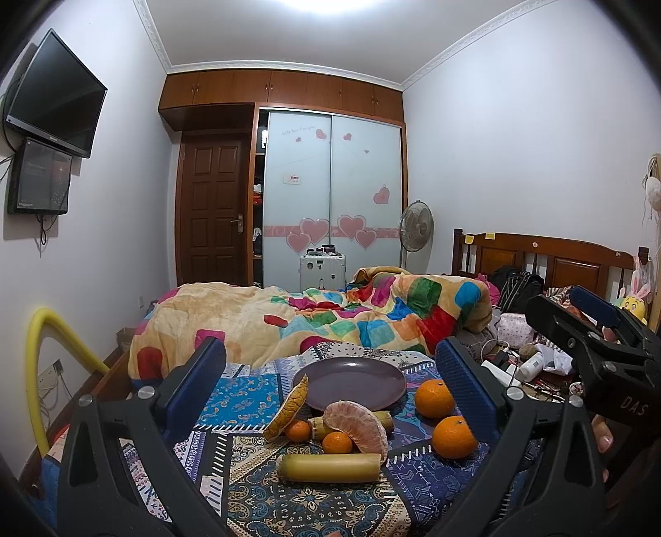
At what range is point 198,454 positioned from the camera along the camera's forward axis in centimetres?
22.2

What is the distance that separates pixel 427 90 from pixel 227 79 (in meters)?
1.920

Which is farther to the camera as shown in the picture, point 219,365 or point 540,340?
point 540,340

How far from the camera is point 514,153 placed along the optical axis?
3.834ft

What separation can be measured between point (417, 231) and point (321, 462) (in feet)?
6.385

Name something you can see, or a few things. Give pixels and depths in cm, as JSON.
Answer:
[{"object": "patterned cloth", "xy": [248, 401], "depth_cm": 36.0}]

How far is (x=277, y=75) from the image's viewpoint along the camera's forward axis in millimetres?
1917

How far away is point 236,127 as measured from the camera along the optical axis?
2389 mm

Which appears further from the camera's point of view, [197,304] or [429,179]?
[429,179]

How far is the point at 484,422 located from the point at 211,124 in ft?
9.914

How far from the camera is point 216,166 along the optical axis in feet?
8.032

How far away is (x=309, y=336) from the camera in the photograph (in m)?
0.660

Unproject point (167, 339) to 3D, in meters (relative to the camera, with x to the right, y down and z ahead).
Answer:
(-0.494, 0.219, 0.626)

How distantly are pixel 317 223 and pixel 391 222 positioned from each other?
736 millimetres

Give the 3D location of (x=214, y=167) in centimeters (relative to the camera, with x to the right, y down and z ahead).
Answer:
(-129.1, -109.6, 244.4)

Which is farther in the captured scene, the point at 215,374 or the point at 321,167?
the point at 321,167

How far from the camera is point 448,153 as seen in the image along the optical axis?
179.2cm

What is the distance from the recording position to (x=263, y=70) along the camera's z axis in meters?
1.868
